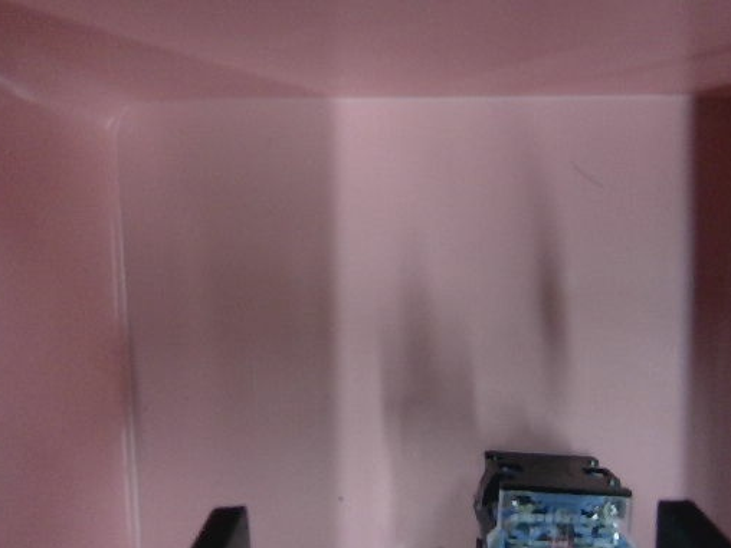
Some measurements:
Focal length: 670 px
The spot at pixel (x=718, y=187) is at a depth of 17.8 centimeters.
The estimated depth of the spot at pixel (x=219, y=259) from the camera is 18.5 centimeters.
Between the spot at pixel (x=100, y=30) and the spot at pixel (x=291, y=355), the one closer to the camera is the spot at pixel (x=100, y=30).
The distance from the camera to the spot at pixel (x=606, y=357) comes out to 18.3 centimeters.
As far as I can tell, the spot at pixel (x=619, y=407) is 18.4 centimeters from the camera.
